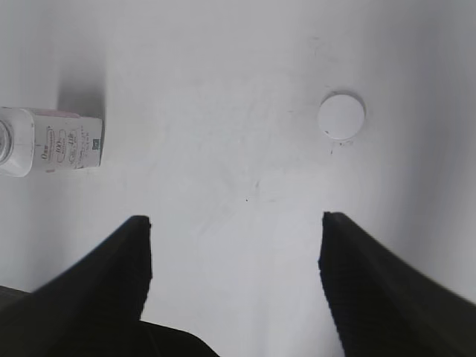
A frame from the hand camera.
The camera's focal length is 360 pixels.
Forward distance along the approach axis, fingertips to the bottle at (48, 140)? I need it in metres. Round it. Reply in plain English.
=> In the gripper's forward direction, the gap from the tips to the bottle at (48, 140) measures 0.21 metres.
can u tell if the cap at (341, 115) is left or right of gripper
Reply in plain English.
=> Measured against the claw, the cap at (341, 115) lies right.
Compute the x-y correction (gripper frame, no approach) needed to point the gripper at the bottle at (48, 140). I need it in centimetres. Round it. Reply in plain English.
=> Aligning the claw with the bottle at (48, 140) in the gripper's frame takes 16 centimetres left and 4 centimetres down.
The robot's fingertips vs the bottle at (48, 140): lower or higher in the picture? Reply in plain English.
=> The robot's fingertips are lower in the picture.
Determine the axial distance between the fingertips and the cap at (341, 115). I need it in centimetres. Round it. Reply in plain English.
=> Projected onto the approach axis, the distance from the fingertips to the cap at (341, 115) comes to 20 centimetres.
